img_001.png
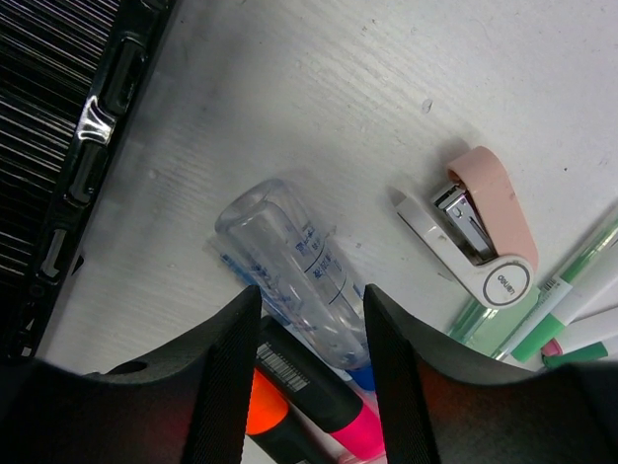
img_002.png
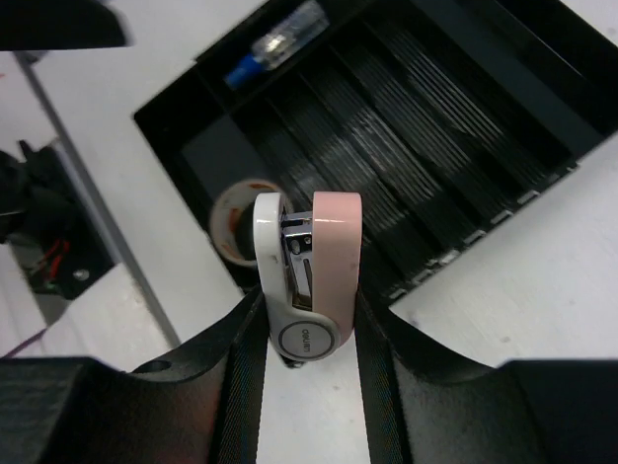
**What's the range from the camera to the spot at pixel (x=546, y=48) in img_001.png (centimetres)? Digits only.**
14.8

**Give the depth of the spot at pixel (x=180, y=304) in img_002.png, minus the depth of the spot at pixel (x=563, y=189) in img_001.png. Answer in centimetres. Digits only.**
24.8

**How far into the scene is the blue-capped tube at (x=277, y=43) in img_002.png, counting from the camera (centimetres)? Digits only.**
42.4

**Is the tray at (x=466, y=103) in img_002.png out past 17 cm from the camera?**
Yes.

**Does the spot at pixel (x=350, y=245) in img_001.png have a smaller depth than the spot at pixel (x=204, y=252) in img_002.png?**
Yes.

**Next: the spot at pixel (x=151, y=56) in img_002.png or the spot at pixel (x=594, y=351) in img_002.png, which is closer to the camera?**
spot at pixel (x=594, y=351) in img_002.png

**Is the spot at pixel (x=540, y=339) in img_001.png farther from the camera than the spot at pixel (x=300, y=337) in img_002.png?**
Yes.

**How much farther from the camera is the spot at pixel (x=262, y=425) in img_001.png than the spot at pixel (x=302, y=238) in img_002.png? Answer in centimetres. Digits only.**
7.1

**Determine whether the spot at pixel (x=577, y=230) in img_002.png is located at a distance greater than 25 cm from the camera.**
Yes.

